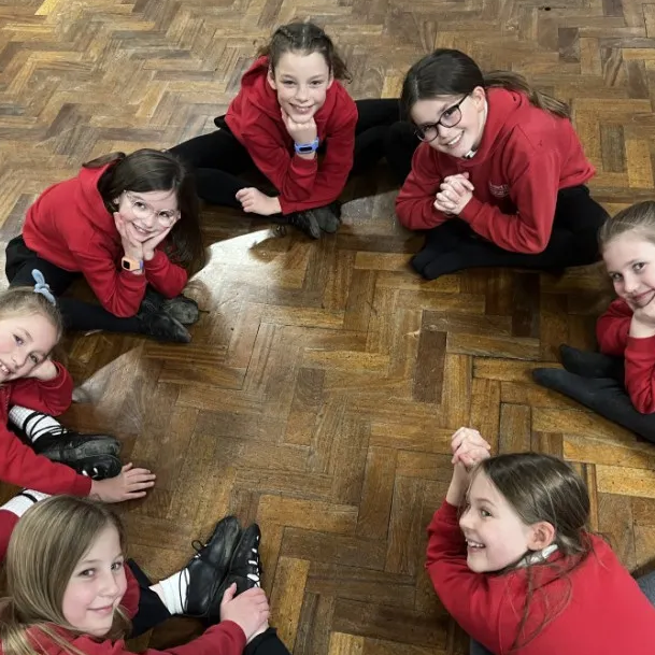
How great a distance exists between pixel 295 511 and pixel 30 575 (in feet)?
2.11

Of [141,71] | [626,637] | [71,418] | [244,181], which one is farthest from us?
[141,71]

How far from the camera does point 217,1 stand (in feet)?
9.60

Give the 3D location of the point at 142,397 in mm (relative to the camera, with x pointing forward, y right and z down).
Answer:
(1839, -509, 193)

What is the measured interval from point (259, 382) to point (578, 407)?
2.77 ft

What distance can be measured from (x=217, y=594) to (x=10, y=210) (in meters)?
1.49

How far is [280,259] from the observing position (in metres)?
2.09

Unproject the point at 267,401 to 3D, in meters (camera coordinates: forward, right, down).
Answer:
(1.80, -0.16, 0.20)

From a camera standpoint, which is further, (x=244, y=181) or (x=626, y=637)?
(x=244, y=181)

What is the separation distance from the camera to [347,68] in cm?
260

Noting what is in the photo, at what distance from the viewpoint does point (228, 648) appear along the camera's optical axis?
1.34 metres

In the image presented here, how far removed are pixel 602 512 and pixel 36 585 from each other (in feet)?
4.01

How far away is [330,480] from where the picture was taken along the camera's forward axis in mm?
1662

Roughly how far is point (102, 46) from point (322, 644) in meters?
2.45

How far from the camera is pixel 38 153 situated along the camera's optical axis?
7.90 feet

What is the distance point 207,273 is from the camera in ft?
6.80

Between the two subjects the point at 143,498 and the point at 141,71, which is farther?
the point at 141,71

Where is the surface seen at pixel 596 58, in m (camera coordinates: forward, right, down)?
(2.52, 1.00, -1.00)

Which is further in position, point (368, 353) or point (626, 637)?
point (368, 353)

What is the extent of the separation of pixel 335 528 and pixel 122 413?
2.18 feet

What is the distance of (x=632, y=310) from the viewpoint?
1.63 m

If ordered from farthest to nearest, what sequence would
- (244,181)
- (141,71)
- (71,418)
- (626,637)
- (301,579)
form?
1. (141,71)
2. (244,181)
3. (71,418)
4. (301,579)
5. (626,637)

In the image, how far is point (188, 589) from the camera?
1499mm
